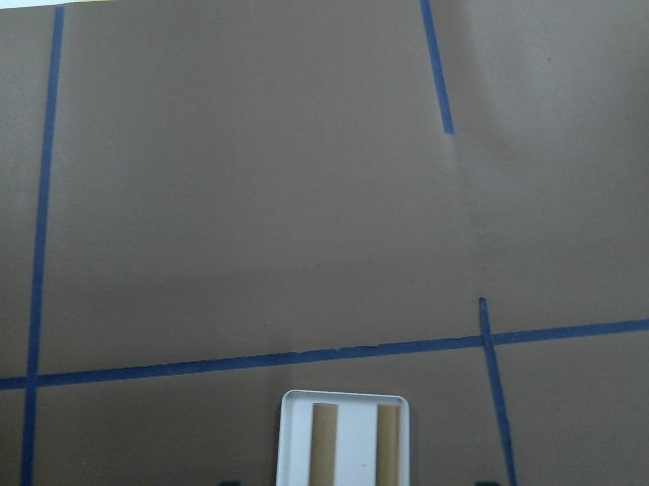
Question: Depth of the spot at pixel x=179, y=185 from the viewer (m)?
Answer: 0.457 metres

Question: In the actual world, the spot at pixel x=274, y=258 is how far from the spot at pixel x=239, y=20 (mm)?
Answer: 269 millimetres

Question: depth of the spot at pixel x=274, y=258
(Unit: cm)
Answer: 43.8 centimetres

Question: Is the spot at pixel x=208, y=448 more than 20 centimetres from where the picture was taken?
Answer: yep

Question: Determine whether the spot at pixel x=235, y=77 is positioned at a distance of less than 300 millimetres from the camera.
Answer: nope

